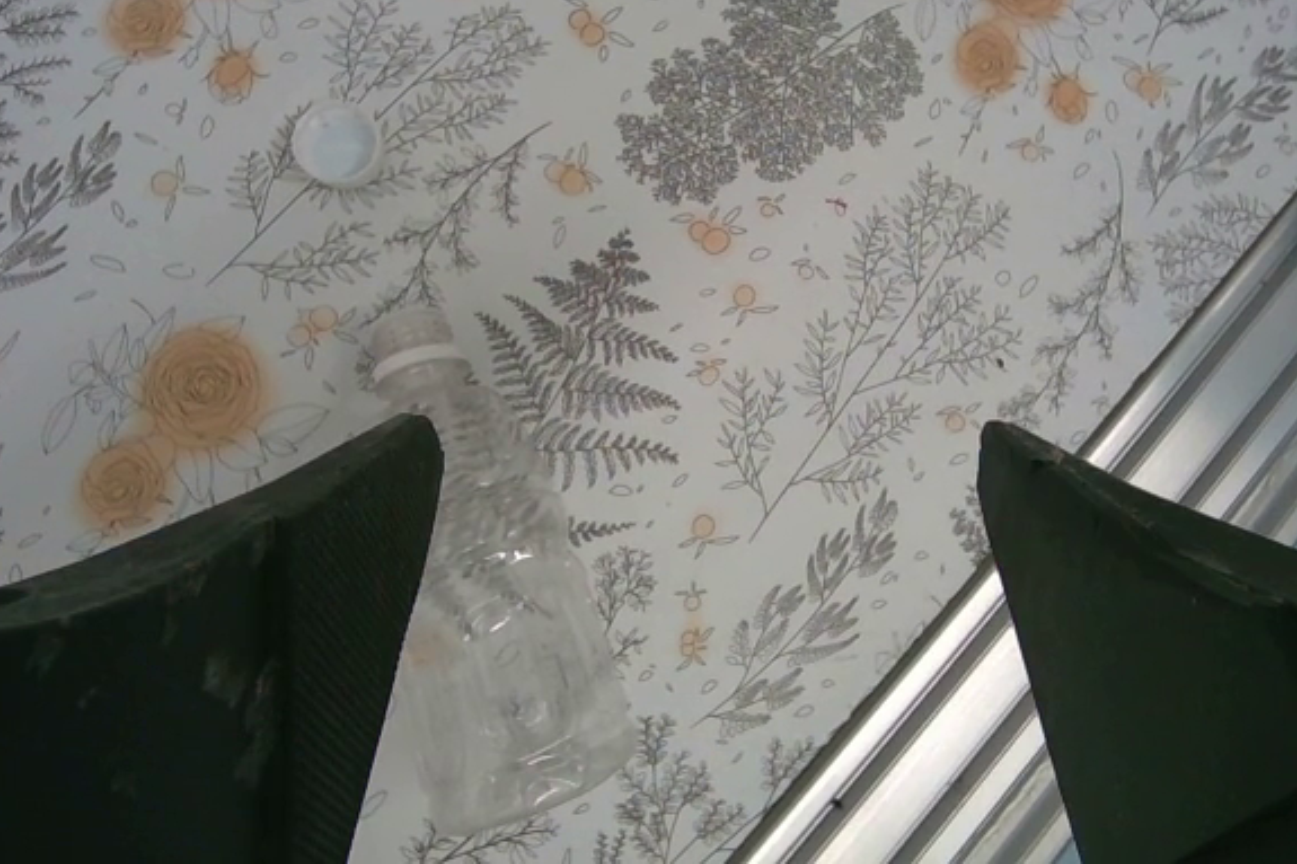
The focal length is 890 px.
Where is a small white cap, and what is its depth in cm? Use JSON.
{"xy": [337, 147], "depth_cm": 33.3}
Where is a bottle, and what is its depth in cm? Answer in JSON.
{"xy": [513, 695], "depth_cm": 31.5}
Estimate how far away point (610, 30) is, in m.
0.35
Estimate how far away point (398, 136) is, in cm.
33.7
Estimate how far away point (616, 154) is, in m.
0.35
